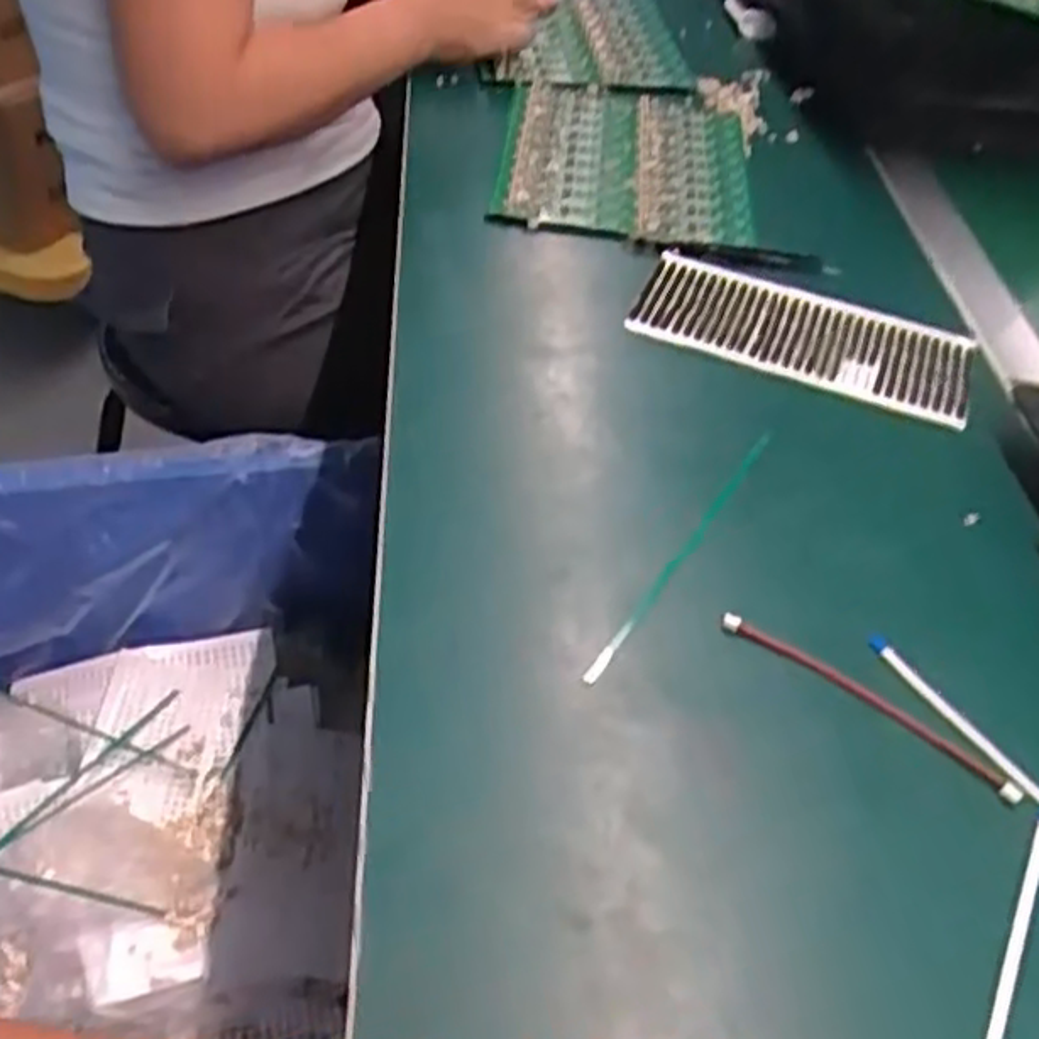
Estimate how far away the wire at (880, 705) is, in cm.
44.1
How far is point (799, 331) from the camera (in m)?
0.625
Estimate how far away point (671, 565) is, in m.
0.496
